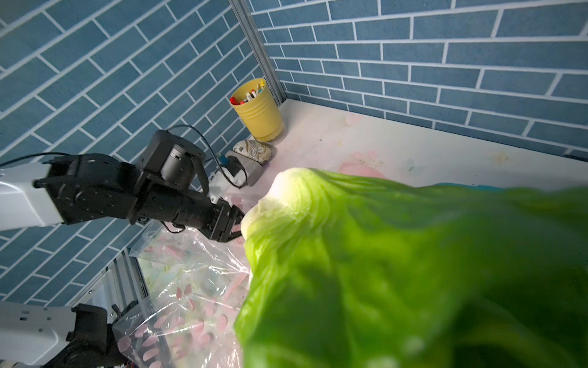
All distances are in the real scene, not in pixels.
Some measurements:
Q: dist the point at (246,37) to the point at (99,102)?
A: Somewhere around 452 millimetres.
Q: dist the point at (499,70) to the point at (154,176)?
A: Somewhere around 557 millimetres.
Q: dist the point at (222,76) to the point at (288,127)?
A: Somewhere around 267 millimetres.
Q: Tell me the distance from the viewpoint to the point at (154,176).
A: The depth is 274 millimetres.
Q: Guess how far the point at (288,127) is from the lens.
A: That's 704 millimetres.
Q: Which is nearer in depth, the point at (99,102) or the point at (246,37)?
A: The point at (99,102), I think.
Q: Which has more distance from the camera: the point at (298,22) or the point at (222,76)?
A: The point at (222,76).
Q: What distance separates the point at (499,70) from the camera?
A: Roughly 343 millimetres from the viewpoint.
